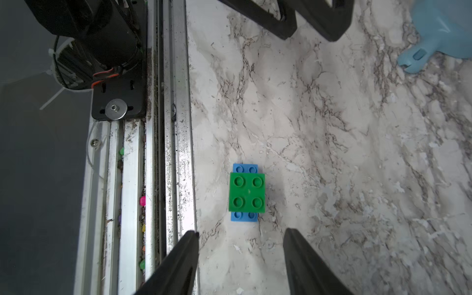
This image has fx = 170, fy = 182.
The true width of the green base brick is 31 mm.
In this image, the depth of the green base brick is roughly 147 mm.
